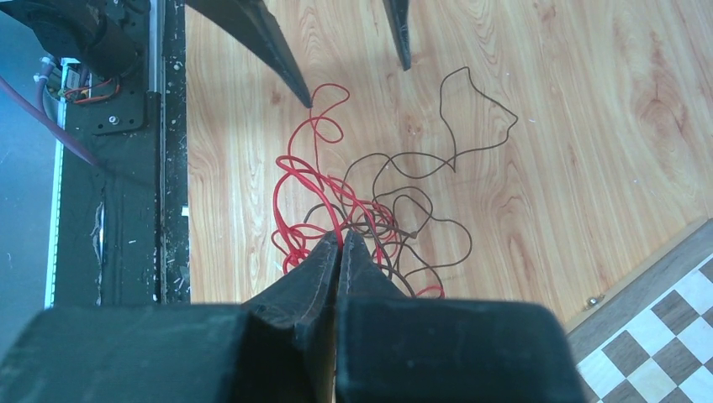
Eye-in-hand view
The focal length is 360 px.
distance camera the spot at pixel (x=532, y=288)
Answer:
around 372 millimeters
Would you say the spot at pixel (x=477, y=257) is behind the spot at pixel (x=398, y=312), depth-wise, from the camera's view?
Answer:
yes
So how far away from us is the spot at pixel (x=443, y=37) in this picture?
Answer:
around 445 millimeters
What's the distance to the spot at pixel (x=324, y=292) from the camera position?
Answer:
around 87 millimeters
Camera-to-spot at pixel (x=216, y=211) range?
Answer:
around 418 millimeters
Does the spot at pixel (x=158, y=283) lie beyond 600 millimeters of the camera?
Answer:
no
